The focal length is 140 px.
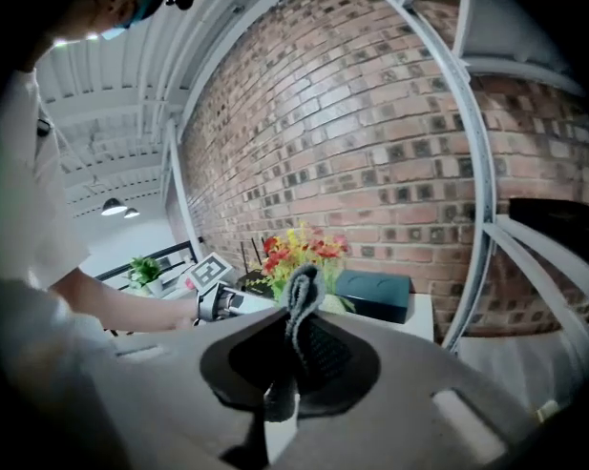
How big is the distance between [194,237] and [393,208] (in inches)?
72.56

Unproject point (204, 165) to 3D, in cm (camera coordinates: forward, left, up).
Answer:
(110.5, 80.6, 62.6)

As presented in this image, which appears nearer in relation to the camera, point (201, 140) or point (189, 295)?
point (189, 295)

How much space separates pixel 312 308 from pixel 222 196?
1.13 m

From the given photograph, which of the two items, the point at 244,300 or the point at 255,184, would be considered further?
the point at 255,184

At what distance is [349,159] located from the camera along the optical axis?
0.41m

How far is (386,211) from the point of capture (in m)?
0.39

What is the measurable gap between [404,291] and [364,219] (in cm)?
25.0

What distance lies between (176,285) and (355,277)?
43.59 inches

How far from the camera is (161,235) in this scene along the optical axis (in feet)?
11.75

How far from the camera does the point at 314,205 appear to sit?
550 mm

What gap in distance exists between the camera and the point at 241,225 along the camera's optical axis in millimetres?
959

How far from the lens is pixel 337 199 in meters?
0.48

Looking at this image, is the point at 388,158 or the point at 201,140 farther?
the point at 201,140

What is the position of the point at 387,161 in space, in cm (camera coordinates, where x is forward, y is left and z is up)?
(34.8, -26.6, 21.2)

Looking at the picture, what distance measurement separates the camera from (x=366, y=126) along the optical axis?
0.35 metres

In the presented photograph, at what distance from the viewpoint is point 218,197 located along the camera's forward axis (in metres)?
1.08
